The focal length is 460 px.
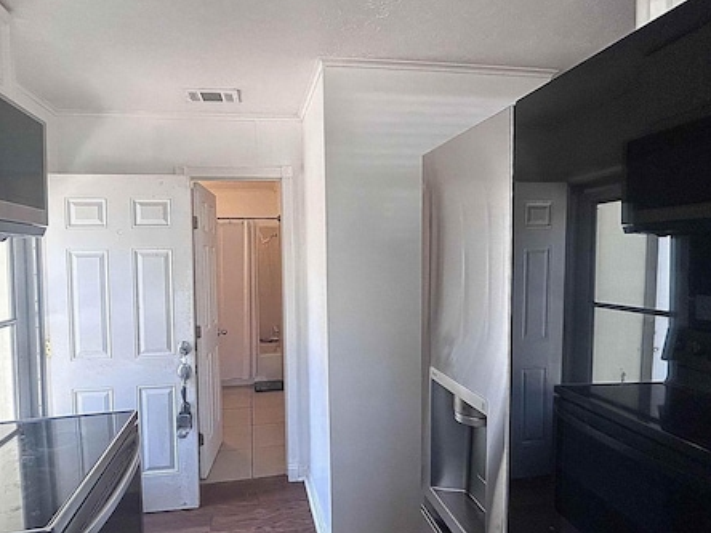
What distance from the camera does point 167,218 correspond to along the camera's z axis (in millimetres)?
2725

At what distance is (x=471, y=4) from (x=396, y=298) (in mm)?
1270

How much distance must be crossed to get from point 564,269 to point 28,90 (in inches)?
111

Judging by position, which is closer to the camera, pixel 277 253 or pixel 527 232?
pixel 527 232

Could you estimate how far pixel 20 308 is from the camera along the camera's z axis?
2.54m

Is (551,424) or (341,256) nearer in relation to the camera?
(551,424)

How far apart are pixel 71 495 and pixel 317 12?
1743mm

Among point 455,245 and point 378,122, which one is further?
point 378,122

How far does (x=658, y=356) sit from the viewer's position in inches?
27.4

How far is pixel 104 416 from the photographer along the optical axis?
1.65 m

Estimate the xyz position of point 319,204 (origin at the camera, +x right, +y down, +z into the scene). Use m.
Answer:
(-0.19, -0.31, 2.34)

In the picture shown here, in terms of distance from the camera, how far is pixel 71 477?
1184 millimetres

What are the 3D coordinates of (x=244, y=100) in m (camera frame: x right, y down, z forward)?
(-0.66, -0.98, 2.70)

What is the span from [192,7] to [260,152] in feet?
4.50

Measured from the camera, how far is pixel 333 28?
187 centimetres

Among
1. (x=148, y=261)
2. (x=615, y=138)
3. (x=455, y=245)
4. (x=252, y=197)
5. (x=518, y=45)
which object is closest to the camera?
(x=615, y=138)

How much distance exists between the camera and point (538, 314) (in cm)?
94

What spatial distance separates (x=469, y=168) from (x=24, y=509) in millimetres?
1332

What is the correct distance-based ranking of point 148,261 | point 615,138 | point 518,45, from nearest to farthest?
1. point 615,138
2. point 518,45
3. point 148,261

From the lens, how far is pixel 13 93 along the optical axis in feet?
5.24

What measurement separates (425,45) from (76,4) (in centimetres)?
140

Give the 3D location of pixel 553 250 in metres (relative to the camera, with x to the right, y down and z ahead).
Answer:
(0.37, -0.03, 0.90)

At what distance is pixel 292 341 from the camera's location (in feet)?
10.3
